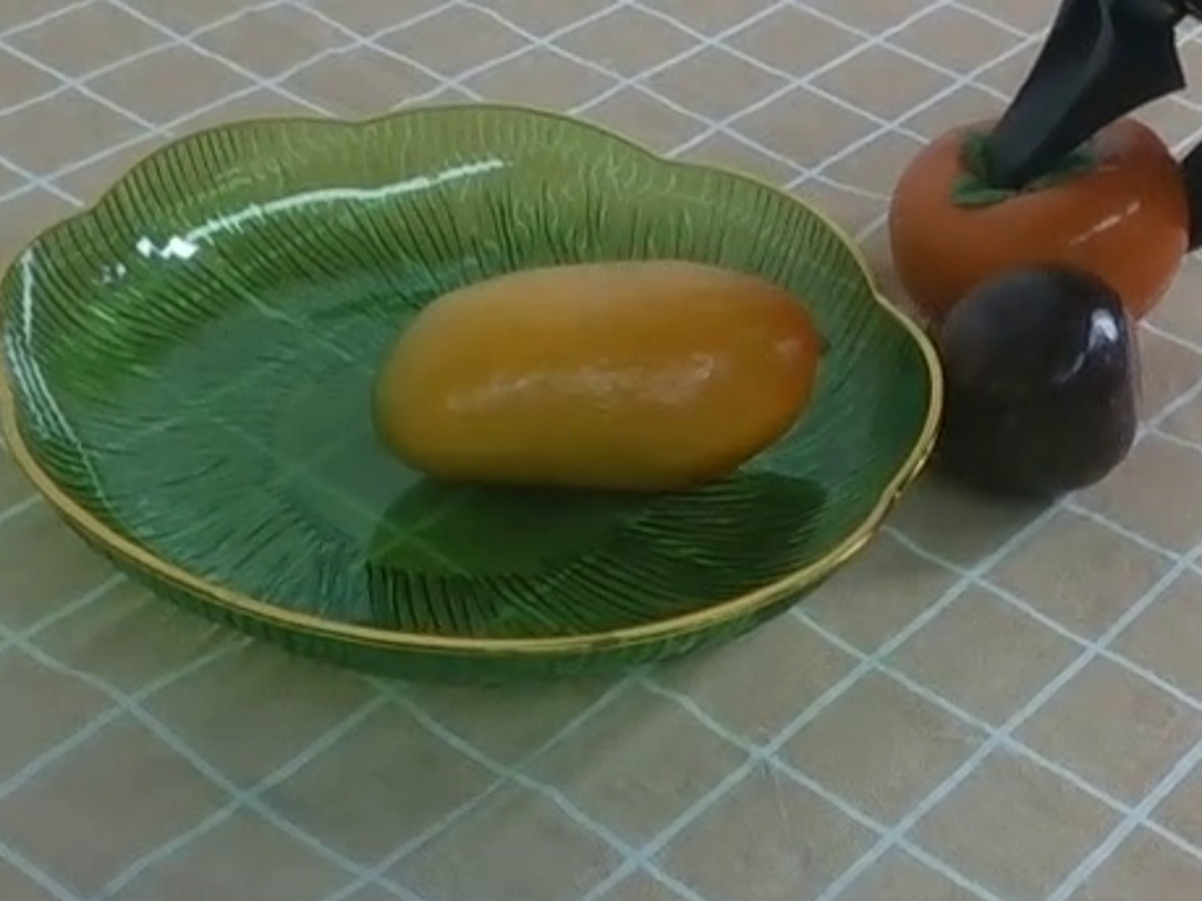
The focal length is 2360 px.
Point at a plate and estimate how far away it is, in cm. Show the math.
Location: (200, 312)
Endpoints: (5, 428), (932, 357)
Size in the image = sqrt((932 - 5)**2 + (428 - 357)**2) = 930 px
Real size ~ 24.5 cm
Depth = focal length * real size / size in the image = 2360 * 24.5 / 930 = 62.2 cm
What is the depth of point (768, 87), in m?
0.867
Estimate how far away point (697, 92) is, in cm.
85.6
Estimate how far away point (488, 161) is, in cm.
72.2
